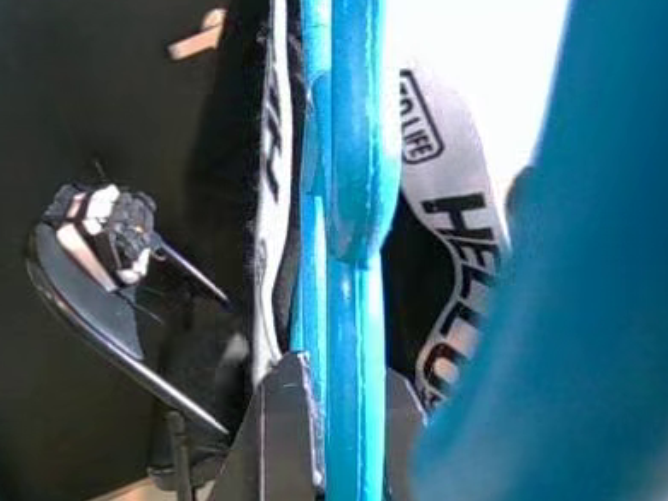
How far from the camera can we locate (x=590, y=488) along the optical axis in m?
0.051

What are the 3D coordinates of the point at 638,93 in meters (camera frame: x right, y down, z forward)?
(0.019, -0.010, 0.046)

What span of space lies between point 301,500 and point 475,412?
0.024m

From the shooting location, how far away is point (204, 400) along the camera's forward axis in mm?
890

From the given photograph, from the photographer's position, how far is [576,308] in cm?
4.9

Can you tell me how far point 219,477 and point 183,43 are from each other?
1055mm

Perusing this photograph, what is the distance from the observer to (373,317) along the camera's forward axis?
0.067 metres

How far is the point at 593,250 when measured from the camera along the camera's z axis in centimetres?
4.8

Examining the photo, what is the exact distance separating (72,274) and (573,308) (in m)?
0.836

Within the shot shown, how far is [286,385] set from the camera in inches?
3.54

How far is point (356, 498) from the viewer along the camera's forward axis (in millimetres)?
69

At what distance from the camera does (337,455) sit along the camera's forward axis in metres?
0.069

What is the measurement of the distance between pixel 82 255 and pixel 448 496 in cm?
84.8

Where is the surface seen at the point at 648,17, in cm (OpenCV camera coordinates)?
(2.0, -1.5, 4.6)

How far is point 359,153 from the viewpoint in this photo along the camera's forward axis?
0.203 feet

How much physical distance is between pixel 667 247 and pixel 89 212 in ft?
2.918

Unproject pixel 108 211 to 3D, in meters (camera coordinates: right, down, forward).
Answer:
(-0.296, -0.052, 0.880)

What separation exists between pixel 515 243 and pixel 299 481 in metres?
0.037
